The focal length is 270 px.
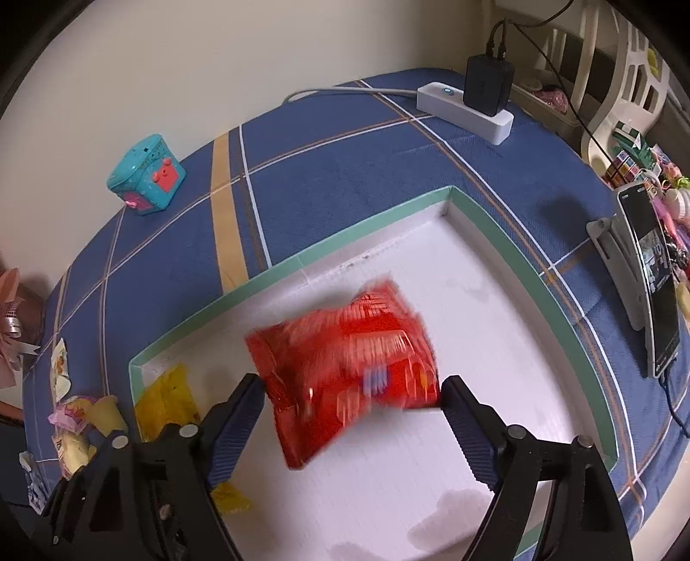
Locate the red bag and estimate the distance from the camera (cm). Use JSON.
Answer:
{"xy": [345, 366], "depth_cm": 9.3}

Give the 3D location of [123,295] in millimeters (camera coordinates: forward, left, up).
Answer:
(221, 258, 9)

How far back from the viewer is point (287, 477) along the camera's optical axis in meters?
0.138

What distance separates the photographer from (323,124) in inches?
10.27

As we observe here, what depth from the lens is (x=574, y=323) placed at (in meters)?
0.143

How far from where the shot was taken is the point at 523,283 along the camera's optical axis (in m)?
0.144

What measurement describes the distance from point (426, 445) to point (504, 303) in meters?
0.104

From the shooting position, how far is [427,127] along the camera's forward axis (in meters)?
0.236

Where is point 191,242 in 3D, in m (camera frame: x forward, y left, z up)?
(0.223, 0.156, 0.060)

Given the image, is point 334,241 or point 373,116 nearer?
point 334,241

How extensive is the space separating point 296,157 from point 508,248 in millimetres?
217

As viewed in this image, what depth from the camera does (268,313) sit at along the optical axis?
180 mm

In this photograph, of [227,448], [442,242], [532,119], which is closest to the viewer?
[227,448]

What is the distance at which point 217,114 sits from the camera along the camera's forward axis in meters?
0.278

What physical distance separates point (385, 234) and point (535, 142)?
24.8 cm

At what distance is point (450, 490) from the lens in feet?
0.397

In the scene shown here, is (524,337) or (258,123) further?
(258,123)

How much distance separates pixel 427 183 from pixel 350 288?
0.117 m

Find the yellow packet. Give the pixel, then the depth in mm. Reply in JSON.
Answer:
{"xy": [166, 401], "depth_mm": 128}
